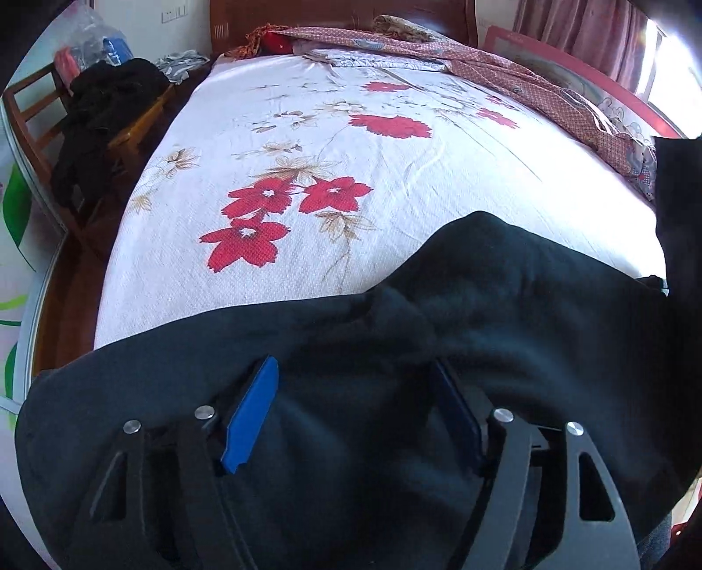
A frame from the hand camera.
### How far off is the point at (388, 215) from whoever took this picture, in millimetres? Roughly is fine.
183 mm

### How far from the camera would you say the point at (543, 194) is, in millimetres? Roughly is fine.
236 mm

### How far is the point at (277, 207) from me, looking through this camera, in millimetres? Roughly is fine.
180 mm

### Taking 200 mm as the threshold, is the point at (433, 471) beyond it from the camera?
No

